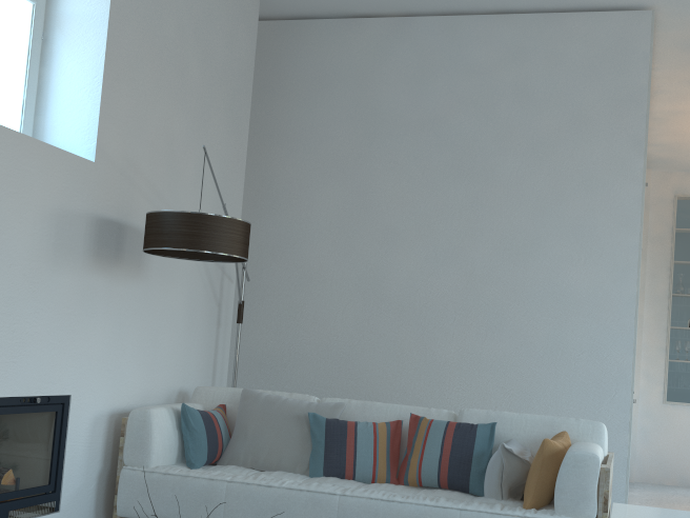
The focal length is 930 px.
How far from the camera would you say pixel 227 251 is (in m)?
4.07

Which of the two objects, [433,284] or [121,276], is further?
[433,284]

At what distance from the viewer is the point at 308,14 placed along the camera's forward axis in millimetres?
6065

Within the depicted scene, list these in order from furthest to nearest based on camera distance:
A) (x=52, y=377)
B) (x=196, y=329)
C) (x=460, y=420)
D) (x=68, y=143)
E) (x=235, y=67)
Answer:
(x=235, y=67) → (x=196, y=329) → (x=460, y=420) → (x=68, y=143) → (x=52, y=377)

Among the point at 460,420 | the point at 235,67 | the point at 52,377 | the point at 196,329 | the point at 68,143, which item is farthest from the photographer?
the point at 235,67

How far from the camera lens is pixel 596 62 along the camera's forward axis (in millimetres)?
5503

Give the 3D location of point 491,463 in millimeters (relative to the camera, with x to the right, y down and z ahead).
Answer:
(644, 898, 4051)

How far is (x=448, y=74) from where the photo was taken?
5.76m

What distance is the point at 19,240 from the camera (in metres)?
3.68

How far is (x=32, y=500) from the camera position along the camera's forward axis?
3820mm

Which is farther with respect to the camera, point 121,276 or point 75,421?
point 121,276

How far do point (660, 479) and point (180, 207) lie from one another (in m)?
6.52

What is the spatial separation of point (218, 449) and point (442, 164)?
7.40 feet

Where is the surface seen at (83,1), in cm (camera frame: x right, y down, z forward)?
(-118, -116, 427)

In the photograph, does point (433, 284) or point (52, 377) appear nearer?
point (52, 377)

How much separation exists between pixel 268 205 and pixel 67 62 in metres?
1.99

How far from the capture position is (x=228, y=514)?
404cm

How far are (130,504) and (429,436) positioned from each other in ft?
4.57

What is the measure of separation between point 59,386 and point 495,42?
331 centimetres

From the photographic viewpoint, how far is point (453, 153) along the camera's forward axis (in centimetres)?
570

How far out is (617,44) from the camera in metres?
5.48

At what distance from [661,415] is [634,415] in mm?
280

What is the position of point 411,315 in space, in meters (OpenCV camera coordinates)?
(0.41, 0.34, 5.65)
